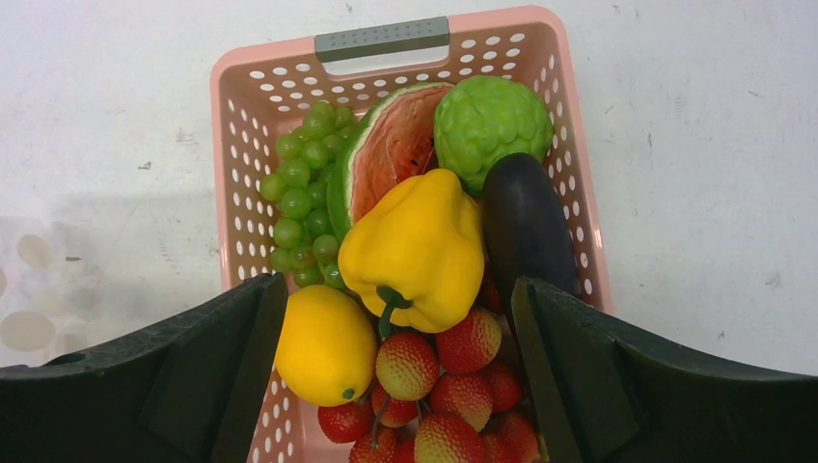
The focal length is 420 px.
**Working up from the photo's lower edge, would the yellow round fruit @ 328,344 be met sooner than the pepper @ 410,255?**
yes

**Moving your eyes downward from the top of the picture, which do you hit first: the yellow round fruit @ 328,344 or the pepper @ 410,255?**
the pepper

